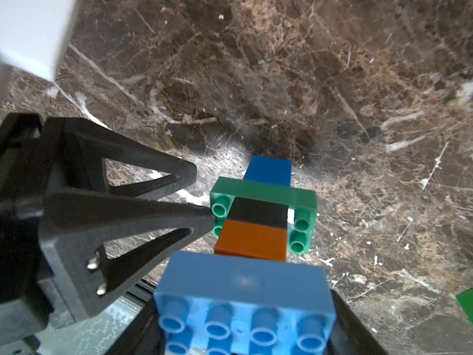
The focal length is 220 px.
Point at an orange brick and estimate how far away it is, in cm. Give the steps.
Location: (245, 239)
Endpoints: (219, 236), (286, 244)
Size in the image = √((286 − 219)² + (244 − 236)²) = 67 px
Real size ≈ 3.2 cm
Distance from the camera = focal length × real size / size in the image = 220 × 3.2 / 67 = 10.5 cm
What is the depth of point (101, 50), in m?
0.167
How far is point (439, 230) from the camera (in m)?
0.173
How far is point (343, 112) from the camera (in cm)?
15.0
